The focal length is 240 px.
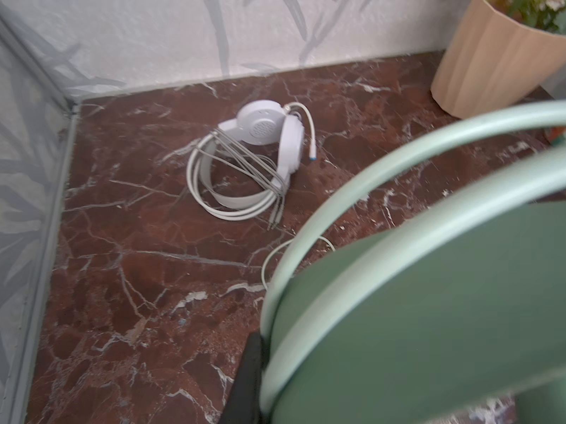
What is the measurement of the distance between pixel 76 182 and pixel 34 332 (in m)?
0.241

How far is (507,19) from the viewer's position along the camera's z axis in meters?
0.404

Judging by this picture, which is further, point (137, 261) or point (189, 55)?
point (189, 55)

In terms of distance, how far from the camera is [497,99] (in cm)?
49.6

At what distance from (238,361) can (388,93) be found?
0.620 meters

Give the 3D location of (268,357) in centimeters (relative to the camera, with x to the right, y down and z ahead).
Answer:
(-0.5, 4.5, 7.9)

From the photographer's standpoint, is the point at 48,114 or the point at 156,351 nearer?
the point at 156,351

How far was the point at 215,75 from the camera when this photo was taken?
0.603m

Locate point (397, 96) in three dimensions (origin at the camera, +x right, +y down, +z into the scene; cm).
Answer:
(27.2, -26.0, 58.7)

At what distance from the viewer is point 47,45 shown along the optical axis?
455mm

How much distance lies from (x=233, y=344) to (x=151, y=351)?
0.114m

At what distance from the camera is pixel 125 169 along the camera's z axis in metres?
0.449

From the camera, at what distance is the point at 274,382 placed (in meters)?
0.061

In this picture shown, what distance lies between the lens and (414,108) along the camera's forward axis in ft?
1.873

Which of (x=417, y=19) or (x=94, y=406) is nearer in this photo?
(x=94, y=406)

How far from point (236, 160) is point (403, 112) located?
401 millimetres

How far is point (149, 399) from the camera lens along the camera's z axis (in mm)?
302
